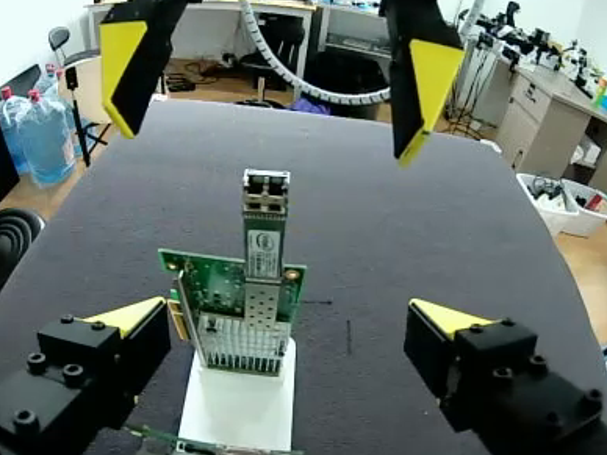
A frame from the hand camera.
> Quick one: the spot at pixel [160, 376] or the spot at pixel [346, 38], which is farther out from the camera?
spot at pixel [346, 38]
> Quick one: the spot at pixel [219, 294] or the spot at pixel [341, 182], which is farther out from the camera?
spot at pixel [341, 182]
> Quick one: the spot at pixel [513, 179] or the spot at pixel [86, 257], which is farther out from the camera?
spot at pixel [513, 179]
